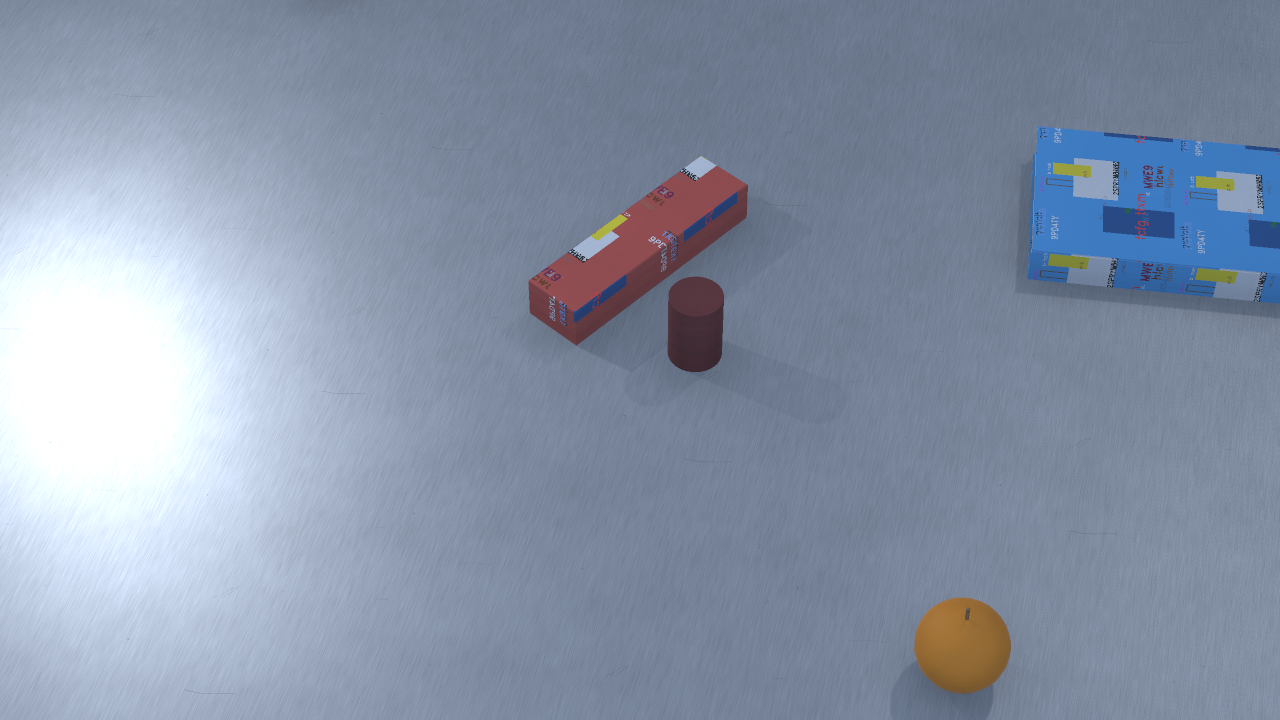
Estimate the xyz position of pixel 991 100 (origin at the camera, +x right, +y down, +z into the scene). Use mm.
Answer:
(280, -207, 1931)

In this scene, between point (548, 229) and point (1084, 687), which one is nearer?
point (1084, 687)

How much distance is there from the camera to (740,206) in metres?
1.821

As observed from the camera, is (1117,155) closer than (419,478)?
No

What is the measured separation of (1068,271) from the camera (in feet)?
5.847

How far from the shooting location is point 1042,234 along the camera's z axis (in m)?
1.784

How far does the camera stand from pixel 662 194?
5.921 ft

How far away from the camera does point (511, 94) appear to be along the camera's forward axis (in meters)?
1.936

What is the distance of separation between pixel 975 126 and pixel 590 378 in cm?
40.4

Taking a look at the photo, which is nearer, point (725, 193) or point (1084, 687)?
point (1084, 687)

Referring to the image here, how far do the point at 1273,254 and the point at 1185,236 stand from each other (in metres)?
0.064

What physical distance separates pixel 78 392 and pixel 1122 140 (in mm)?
804

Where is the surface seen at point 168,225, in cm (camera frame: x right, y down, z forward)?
(-35.7, -10.2, 183.3)

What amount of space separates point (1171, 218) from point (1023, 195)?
11.9 centimetres

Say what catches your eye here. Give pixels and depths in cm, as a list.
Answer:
- box (637, 250): 176.4 cm

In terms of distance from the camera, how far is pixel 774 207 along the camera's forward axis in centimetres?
184.6

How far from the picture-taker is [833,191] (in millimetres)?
1858

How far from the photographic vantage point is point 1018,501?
64.88 inches
